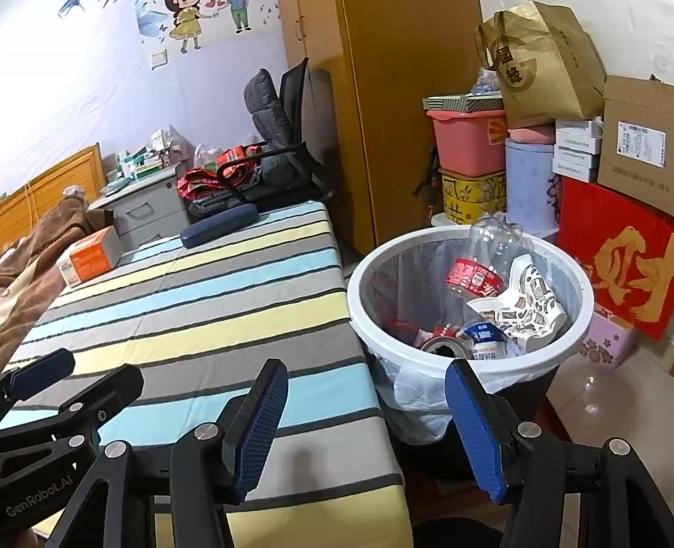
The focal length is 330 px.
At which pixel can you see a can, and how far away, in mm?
(442, 345), 264 mm

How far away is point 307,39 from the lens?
1027 millimetres

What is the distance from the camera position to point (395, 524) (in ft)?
0.435

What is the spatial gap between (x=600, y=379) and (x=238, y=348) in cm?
91.3

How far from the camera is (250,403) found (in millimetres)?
89

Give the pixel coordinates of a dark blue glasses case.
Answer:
(219, 225)

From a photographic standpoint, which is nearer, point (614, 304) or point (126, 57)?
point (614, 304)

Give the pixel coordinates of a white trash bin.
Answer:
(371, 316)

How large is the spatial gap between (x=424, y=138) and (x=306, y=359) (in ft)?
3.147

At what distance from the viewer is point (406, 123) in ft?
3.137

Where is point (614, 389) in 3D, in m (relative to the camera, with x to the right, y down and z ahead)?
(0.741, 0.309, 0.603)

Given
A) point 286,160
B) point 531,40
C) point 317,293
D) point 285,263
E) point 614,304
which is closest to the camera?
point 317,293

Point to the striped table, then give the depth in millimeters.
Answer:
[200, 295], 382 millimeters

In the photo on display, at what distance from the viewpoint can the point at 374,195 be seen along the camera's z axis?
104.4 cm

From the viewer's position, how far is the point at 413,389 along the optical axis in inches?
8.69

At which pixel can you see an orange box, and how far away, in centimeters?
[88, 254], 49.9 centimeters

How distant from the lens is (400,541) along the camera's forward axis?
4.85 inches

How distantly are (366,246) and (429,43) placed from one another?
2.507ft

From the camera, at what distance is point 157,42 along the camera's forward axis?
1.152m

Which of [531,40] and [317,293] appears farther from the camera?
[531,40]

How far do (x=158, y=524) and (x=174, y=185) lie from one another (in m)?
1.196

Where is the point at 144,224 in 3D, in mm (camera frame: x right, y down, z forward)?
(-753, -197, 1113)

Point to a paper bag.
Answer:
(540, 71)
